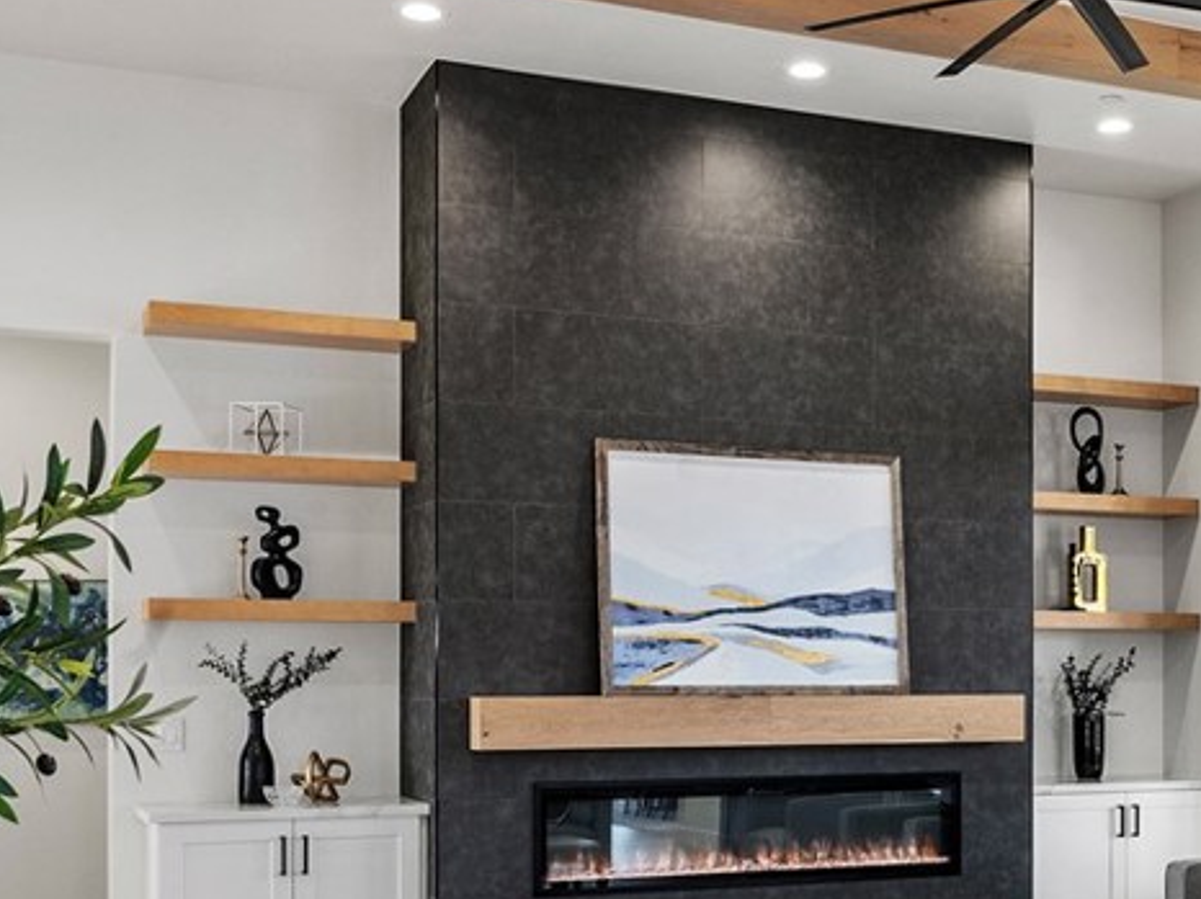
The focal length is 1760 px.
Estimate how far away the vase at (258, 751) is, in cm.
557.5
